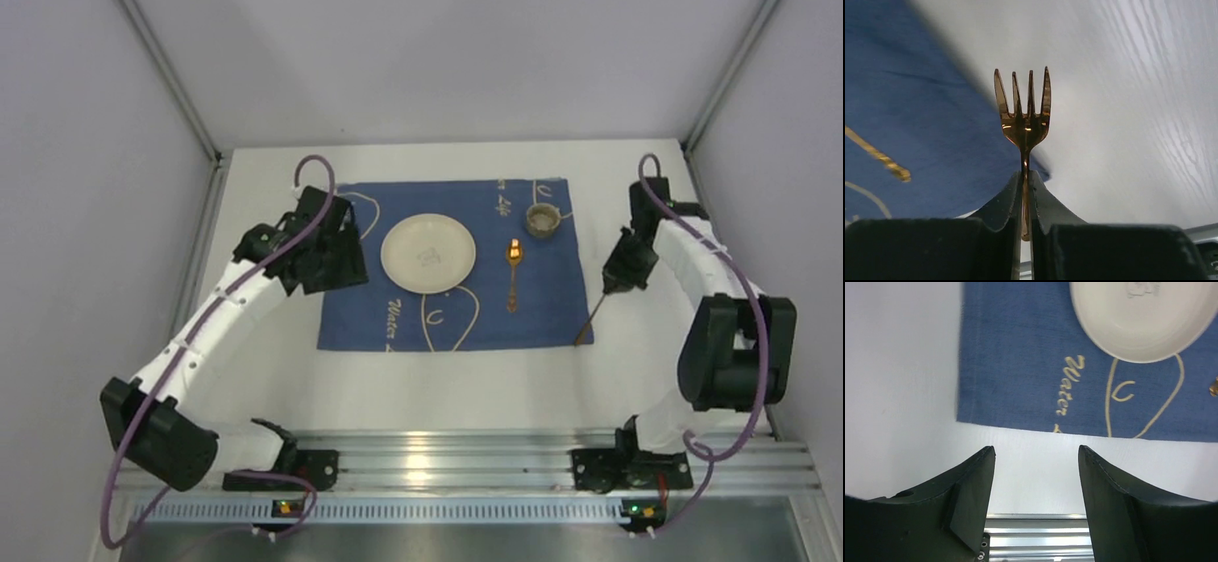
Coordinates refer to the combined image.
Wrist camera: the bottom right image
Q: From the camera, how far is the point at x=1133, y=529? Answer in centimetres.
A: Close to 6.4 centimetres.
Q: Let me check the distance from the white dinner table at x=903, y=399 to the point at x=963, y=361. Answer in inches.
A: approx 3.7 inches
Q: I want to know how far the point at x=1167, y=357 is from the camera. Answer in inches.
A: About 11.5 inches.
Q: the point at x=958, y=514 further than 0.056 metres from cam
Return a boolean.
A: true
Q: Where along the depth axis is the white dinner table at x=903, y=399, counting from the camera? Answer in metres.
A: Somewhere near 0.292 metres.
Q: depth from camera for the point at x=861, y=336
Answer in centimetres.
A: Estimated at 26.4 centimetres.
